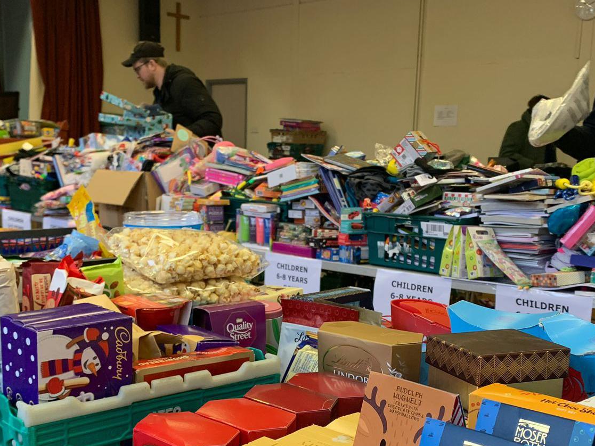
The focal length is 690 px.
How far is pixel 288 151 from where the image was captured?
8.40 meters

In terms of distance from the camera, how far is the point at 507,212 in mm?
2621

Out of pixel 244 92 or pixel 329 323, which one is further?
pixel 244 92

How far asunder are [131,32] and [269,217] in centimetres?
716

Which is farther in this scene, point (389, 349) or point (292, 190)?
point (292, 190)

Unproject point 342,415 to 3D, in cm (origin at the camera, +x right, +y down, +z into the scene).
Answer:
(7, 30, 108)

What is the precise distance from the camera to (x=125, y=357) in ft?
3.64

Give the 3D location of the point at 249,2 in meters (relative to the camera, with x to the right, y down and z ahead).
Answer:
(-0.66, -3.01, 9.54)

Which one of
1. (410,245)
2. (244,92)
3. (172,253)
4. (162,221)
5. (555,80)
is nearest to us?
(172,253)

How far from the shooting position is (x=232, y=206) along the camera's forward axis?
3676mm

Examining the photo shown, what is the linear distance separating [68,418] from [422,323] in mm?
618

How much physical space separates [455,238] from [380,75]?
5809 mm

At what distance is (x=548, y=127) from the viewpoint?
2.60 metres

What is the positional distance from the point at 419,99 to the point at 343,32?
4.58 feet

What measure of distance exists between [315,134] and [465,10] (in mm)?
2342

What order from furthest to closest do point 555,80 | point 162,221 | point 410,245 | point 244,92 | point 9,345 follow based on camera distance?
point 244,92, point 555,80, point 410,245, point 162,221, point 9,345

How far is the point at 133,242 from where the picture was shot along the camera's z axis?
1887 mm

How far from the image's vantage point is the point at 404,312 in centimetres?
129

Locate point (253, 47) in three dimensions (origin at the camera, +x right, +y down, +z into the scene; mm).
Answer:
(-604, -2404, 9566)

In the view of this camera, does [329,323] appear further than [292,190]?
No

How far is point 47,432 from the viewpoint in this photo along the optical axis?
1006 mm

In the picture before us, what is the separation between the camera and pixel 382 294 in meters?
2.89

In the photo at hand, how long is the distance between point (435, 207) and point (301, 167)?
75cm
